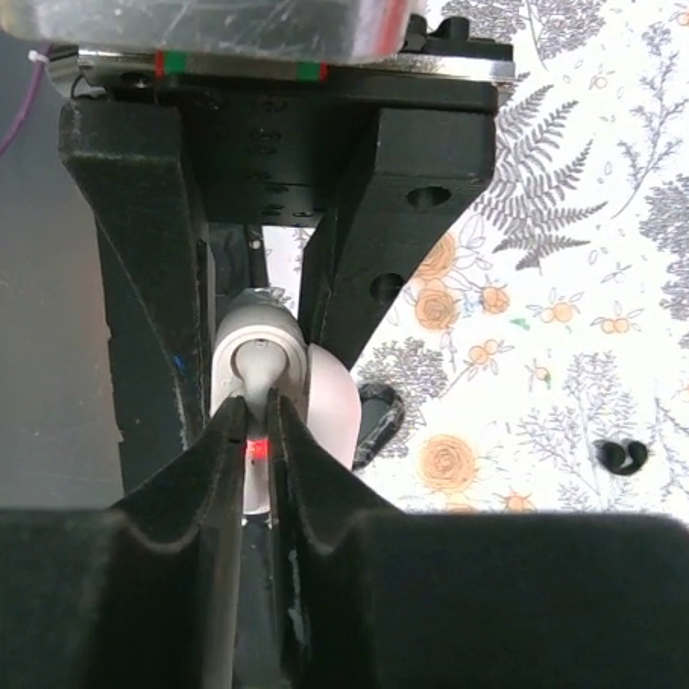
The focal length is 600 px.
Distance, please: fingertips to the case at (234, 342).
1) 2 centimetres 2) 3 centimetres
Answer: 1) 2 centimetres
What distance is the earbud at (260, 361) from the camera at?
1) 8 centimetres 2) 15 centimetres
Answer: 2) 15 centimetres
